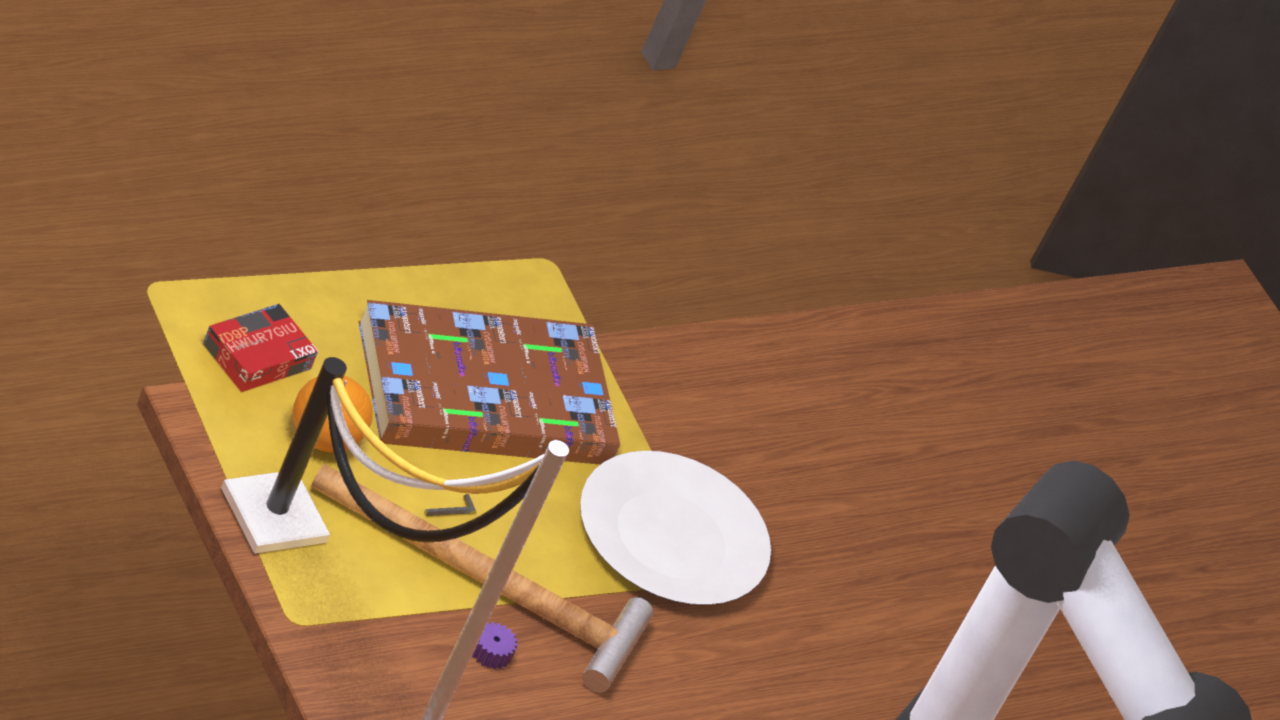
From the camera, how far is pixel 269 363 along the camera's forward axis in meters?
3.974

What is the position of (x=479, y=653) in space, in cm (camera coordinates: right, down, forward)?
(-14.6, 26.7, 383.3)

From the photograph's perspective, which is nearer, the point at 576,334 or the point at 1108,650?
the point at 1108,650

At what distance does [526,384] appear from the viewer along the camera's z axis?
4066 mm

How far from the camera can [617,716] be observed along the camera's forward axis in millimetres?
3850

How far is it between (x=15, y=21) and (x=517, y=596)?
1.563m

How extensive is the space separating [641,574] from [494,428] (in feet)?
0.656

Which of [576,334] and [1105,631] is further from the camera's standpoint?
[576,334]

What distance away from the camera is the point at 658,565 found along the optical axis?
3994 mm

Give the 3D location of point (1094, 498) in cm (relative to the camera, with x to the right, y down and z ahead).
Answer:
(38.5, 11.7, 357.1)

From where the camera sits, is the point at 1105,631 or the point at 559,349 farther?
the point at 559,349

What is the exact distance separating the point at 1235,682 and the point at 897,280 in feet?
4.321

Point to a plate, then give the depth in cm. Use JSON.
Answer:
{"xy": [675, 527], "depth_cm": 403.7}

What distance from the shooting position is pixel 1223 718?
11.583 ft

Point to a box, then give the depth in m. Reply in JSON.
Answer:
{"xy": [260, 347], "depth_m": 3.985}

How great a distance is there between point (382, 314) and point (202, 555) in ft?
2.247

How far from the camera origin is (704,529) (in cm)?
404.8

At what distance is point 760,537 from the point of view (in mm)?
4050

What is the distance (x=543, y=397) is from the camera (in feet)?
13.325
